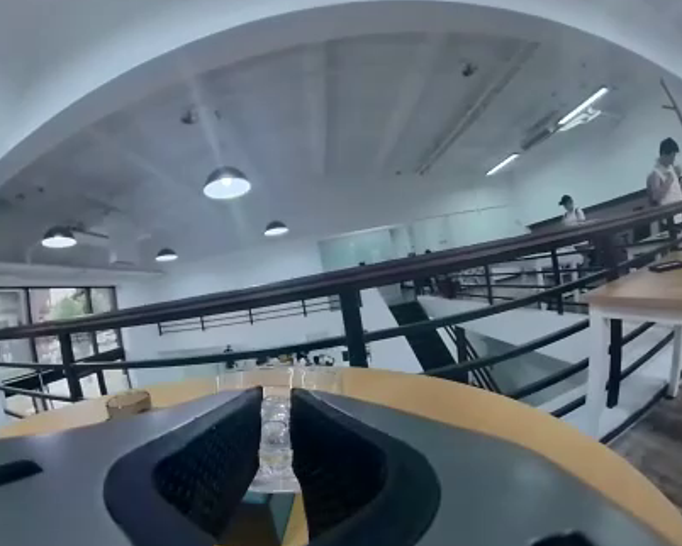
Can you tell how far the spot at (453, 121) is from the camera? roughly 4394 mm
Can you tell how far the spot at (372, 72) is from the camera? roughly 2908 mm
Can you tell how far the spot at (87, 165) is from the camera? roughly 2437 mm
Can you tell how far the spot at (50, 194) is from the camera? roughly 2459 mm
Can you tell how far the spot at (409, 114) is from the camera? roughly 4026 mm
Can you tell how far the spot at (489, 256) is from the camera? roughly 873 mm
